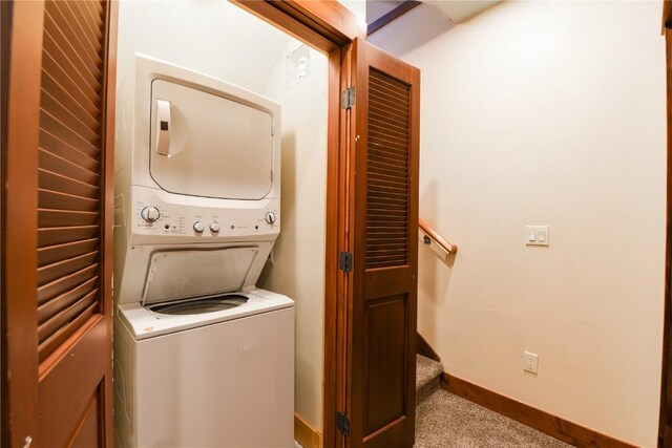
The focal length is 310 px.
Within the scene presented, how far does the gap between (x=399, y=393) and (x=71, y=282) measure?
154 centimetres

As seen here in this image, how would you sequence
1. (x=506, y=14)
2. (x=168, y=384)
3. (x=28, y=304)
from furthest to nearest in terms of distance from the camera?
(x=506, y=14), (x=168, y=384), (x=28, y=304)

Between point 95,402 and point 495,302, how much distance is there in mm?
2093

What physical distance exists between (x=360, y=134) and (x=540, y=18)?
147cm

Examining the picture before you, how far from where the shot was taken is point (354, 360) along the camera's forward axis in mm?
1421

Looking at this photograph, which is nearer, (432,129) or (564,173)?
(564,173)

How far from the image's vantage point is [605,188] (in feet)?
5.44

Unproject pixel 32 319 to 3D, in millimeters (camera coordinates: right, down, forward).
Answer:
(-443, 139, 451)

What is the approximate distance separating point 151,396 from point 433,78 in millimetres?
2586

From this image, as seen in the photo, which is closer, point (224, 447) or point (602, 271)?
point (224, 447)

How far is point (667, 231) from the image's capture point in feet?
2.81

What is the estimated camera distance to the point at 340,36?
4.54ft

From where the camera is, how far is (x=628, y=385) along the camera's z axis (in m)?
1.58

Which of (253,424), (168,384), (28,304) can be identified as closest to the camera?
(28,304)

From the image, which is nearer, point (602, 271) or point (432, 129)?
point (602, 271)

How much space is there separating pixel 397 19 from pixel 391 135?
171 cm

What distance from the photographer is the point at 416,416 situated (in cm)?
200

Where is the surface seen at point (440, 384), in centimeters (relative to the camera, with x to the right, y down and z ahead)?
(78, 120, 231)

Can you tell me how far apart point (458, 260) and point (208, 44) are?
7.02ft

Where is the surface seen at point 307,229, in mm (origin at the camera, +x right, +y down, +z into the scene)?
(-159, 29, 1712)

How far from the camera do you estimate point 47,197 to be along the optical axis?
0.55m

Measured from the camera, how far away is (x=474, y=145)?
85.4 inches

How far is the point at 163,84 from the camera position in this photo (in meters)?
1.25
